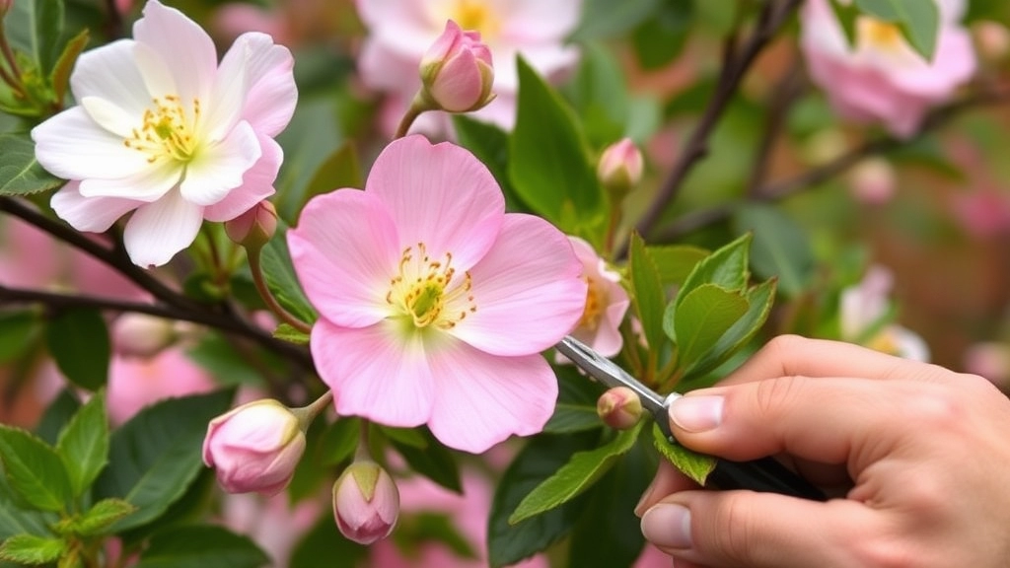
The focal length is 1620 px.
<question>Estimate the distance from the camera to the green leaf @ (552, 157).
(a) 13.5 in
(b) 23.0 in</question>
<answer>b</answer>
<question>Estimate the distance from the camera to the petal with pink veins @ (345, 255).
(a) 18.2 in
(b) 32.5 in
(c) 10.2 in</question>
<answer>a</answer>
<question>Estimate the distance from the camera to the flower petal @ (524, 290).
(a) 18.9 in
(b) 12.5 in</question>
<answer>a</answer>
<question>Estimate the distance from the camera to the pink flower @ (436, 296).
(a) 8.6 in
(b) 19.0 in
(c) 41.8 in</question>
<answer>b</answer>
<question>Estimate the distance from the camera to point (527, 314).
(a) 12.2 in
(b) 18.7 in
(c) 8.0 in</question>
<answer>b</answer>
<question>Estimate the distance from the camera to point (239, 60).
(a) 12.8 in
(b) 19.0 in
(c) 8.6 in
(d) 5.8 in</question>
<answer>b</answer>
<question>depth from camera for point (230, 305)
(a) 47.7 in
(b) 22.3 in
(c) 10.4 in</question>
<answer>b</answer>
